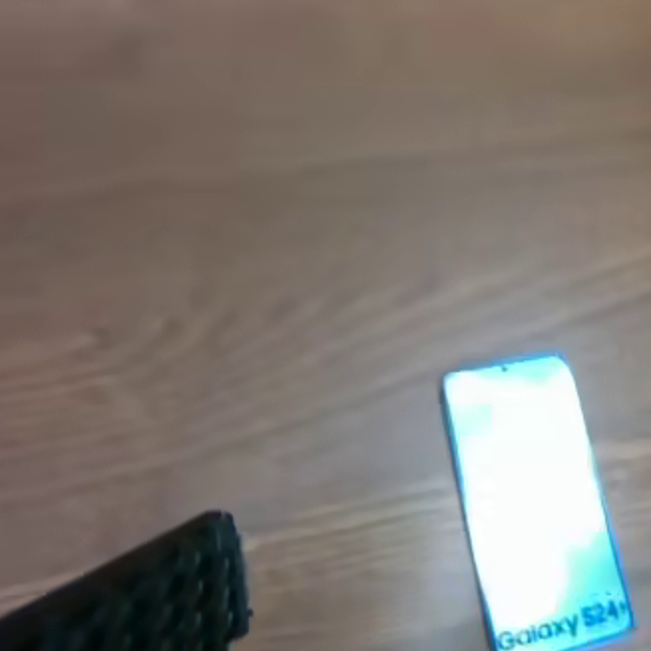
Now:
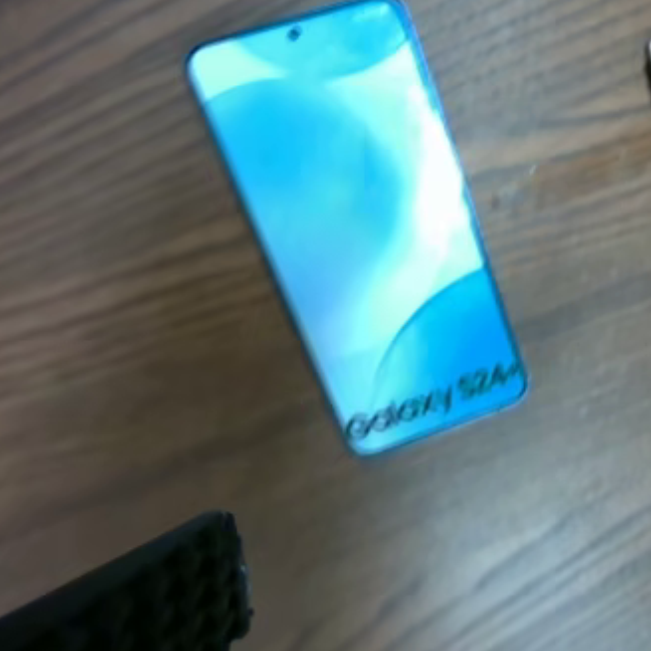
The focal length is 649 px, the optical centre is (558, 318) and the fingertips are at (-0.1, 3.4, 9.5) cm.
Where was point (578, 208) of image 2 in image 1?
out of view
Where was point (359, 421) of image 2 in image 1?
[508, 633]
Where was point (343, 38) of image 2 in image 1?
[531, 373]
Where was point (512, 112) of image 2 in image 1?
[621, 425]
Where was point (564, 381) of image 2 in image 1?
out of view
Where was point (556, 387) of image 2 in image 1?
out of view
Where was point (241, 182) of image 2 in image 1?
[458, 453]
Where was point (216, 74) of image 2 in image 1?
[457, 389]
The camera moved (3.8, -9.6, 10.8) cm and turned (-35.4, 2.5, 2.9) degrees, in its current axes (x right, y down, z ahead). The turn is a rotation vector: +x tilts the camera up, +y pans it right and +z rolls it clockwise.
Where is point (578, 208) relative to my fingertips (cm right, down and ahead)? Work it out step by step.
Same point in image 1: out of view, so can't triangulate
Estimated depth: about 26.1 cm
Right of the camera = (x - centre x) * depth / focal length = (578 - 558) * 26.1 / 649 = 0.8 cm
Down from the camera = (y - centre y) * depth / focal length = (208 - 318) * 26.1 / 649 = -4.4 cm
From the fingertips = (right, down, depth) - fingertips = (0.8, -4.4, 26.1) - (-0.1, 3.4, 9.5) = (0.9, -7.8, 16.6) cm
Would closing now pinch that exact spot? no
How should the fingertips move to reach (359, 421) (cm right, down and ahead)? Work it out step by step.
Same point in image 1: (508, 633)
Lens distortion: small
With the camera's turn undone = (508, 633) rotated by (35.4, -2.5, -2.9) degrees = (489, 212)
Shift in y = 212 - 421 = -209 px
Pixels from centre = 212 - 318 = -106 px
Depth = (focal length * move down - pixels from centre * move ahead) / shift = (649 * (-9.6) - (-106) * 10.8) / (-209) = (-6230.4 - (-1144.8)) / (-209) = -5085.6 / (-209) = 24.3 cm
Right of the camera = (x - centre x) * depth / focal length = (359 - 558) * 24.3 / 649 = -7.5 cm
Down from the camera = (y - centre y) * depth / focal length = (421 - 318) * 24.3 / 649 = 3.9 cm
From the fingertips = (right, down, depth) - fingertips = (-7.5, 3.9, 24.3) - (-0.1, 3.4, 9.5) = (-7.4, 0.5, 14.8) cm
Would closing now pinch that exact spot? no
